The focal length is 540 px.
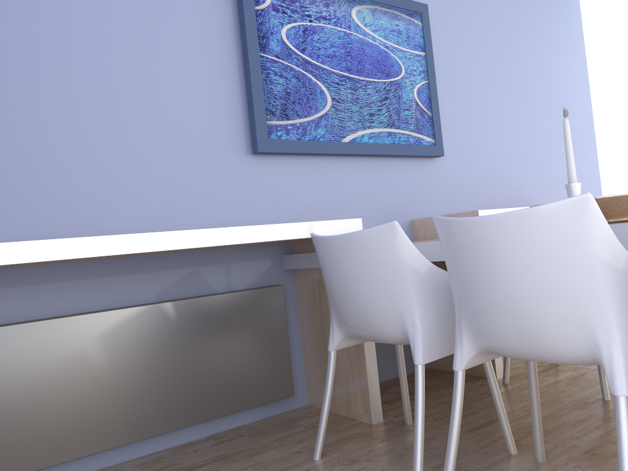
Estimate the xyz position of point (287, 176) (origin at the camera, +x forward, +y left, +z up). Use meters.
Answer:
(2.62, 0.13, 0.28)

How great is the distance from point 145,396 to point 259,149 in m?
1.14

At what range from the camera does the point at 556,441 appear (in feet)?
6.05

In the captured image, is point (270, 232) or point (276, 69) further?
point (276, 69)

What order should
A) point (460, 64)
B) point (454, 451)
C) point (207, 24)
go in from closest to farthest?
point (454, 451) < point (207, 24) < point (460, 64)

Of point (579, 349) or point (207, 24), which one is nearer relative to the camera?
point (579, 349)

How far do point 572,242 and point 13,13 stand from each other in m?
2.01

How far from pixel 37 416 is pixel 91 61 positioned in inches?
52.2

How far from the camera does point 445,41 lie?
338 cm

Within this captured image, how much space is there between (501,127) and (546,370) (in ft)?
5.47

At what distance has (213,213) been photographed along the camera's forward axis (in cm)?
238

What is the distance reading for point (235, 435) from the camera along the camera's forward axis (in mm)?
2253

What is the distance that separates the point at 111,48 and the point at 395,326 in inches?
61.4

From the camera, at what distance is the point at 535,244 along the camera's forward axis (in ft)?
3.92

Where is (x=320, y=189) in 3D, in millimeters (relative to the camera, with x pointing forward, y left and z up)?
(2724, -32, 229)

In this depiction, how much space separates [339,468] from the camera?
5.92ft

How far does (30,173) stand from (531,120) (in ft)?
10.6

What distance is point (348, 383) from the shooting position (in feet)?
7.60

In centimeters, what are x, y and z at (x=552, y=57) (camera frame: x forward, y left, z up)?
(408, -179, 133)

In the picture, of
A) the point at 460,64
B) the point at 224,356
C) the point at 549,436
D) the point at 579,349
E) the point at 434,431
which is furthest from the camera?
the point at 460,64

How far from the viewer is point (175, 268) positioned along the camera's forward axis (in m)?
2.26

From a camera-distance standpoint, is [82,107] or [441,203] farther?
[441,203]

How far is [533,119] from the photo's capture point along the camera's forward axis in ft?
12.7
